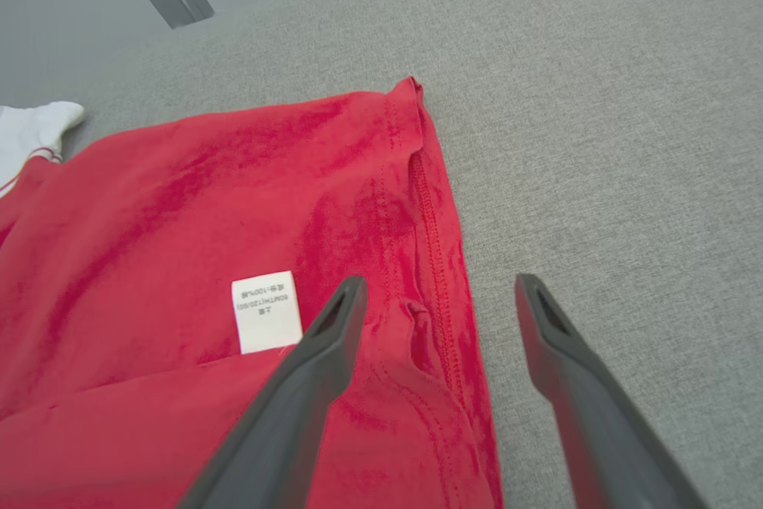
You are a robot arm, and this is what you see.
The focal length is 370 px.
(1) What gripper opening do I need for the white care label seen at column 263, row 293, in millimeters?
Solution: 27
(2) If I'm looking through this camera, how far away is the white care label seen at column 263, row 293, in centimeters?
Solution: 16.0
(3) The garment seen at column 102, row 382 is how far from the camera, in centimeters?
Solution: 16.9
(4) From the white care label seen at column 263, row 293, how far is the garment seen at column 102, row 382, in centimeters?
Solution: 9.2
